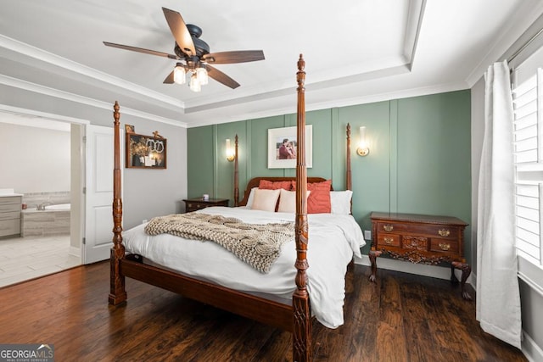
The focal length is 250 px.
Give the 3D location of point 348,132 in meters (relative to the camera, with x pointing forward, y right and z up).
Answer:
(3.52, 1.10, 0.69)

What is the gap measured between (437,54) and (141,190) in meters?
4.57

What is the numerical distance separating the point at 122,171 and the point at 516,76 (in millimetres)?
4835

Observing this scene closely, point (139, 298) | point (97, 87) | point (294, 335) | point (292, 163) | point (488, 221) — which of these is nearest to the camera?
point (294, 335)

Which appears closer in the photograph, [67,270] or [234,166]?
[67,270]

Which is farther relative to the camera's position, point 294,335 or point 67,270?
point 67,270

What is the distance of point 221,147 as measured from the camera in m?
4.75

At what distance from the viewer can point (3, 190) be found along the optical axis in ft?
17.1

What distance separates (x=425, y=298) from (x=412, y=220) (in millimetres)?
785

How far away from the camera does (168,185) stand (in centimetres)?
481

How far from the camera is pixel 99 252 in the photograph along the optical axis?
144 inches

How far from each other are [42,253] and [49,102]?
245cm

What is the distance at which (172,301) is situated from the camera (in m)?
2.43

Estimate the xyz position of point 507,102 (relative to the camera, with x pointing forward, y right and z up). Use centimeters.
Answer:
(184, 177, 59)

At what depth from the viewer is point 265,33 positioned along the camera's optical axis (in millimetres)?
2252

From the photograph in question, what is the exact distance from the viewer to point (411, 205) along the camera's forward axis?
3217 millimetres

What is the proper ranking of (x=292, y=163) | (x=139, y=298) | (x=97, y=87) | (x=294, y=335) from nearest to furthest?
(x=294, y=335) < (x=139, y=298) < (x=97, y=87) < (x=292, y=163)

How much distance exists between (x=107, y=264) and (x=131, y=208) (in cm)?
98

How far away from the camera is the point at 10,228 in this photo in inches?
195

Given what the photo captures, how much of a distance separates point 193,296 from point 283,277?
2.67ft

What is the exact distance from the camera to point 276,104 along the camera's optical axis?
3.84m

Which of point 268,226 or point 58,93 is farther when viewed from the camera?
point 58,93

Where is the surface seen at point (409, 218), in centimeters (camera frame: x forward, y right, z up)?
(283, 159, -43)
